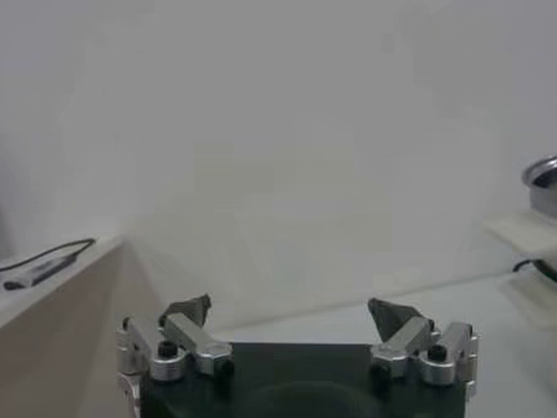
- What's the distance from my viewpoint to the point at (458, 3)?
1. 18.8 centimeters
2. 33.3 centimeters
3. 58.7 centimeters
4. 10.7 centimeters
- 3
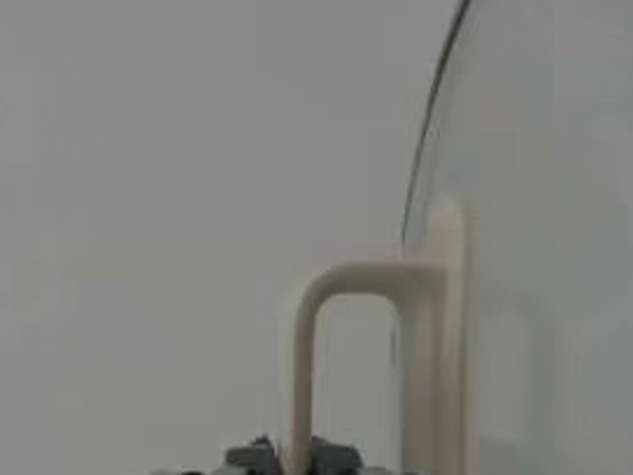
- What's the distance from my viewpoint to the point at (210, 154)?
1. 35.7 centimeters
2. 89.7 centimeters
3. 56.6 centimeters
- 3
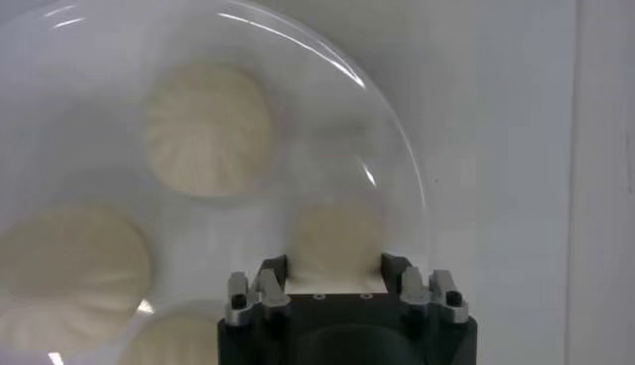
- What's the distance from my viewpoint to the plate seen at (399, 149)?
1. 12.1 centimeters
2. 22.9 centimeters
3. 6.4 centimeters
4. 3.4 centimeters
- 2
